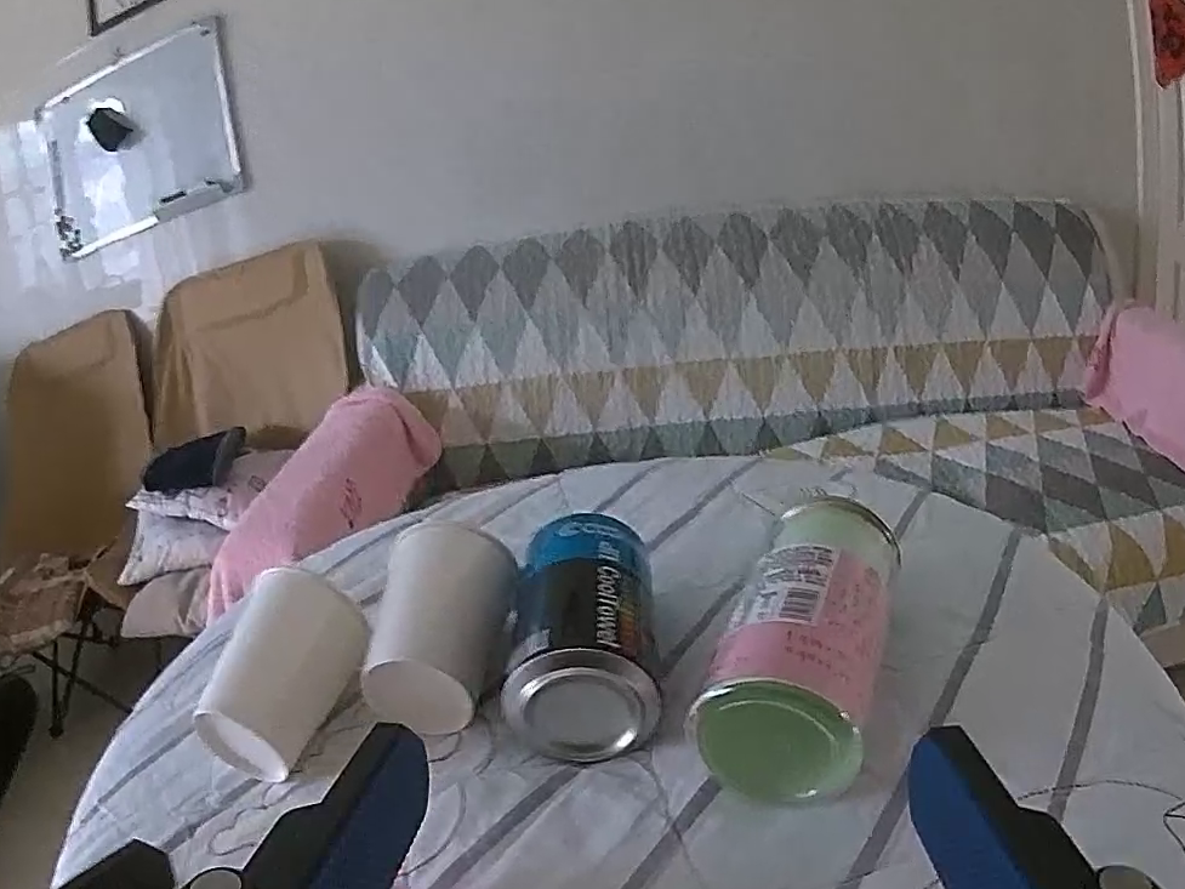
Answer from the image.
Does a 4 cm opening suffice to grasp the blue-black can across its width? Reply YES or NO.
NO
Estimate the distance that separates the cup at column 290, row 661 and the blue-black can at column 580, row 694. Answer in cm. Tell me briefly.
Best guess: 13.7 cm.
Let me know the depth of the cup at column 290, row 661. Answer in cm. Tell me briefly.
Close to 30.3 cm.
